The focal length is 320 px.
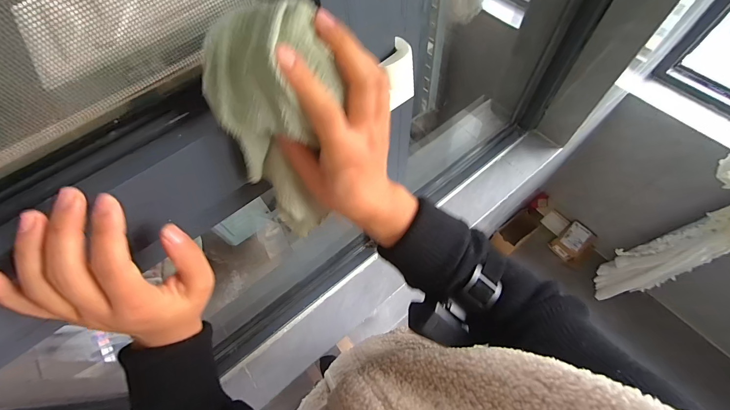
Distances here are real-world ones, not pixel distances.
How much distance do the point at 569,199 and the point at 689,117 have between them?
0.506 metres

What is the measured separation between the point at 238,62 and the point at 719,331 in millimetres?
1677

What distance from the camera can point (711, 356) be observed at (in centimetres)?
122.5

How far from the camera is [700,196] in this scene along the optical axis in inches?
34.70

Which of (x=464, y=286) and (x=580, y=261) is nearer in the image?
(x=464, y=286)

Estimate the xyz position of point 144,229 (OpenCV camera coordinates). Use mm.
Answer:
(-169, 19, 243)

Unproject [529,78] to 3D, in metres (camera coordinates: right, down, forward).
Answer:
(0.400, -0.307, 0.767)

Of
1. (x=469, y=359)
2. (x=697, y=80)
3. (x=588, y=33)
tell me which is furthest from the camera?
(x=697, y=80)

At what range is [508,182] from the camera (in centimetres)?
83.9

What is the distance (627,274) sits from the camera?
3.907ft

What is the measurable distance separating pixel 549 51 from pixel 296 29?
70.8cm

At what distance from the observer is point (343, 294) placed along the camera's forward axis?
2.302 ft

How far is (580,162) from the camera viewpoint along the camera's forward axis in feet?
4.054

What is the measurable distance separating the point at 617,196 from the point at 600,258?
325 millimetres

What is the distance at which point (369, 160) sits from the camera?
0.789 ft

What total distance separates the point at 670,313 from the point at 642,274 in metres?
0.341

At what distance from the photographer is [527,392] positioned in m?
0.213

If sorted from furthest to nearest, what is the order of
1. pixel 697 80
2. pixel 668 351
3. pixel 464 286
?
pixel 668 351 → pixel 697 80 → pixel 464 286

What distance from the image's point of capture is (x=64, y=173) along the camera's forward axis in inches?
8.39

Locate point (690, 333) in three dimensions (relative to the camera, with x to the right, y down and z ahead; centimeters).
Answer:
(129.1, 51.3, 125.6)

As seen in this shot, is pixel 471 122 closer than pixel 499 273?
No

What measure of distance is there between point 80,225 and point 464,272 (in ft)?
0.930

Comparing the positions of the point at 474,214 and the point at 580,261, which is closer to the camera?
the point at 474,214
